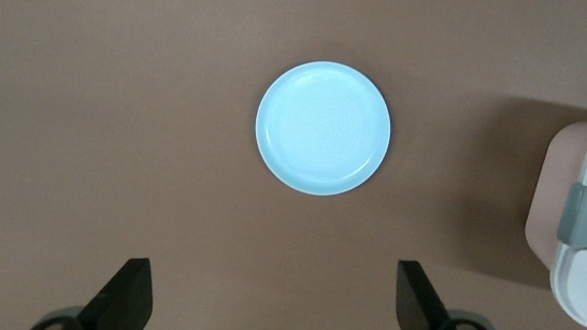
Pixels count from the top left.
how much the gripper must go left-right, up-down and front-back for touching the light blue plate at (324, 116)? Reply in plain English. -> 4.3 centimeters to the right, 3.8 centimeters up and 42.8 centimeters forward in the gripper frame.
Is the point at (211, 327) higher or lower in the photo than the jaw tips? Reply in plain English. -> In the photo, the point at (211, 327) appears lower than the jaw tips.
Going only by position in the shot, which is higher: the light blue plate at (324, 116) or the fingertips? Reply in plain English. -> In the shot, the light blue plate at (324, 116) appears higher than the fingertips.
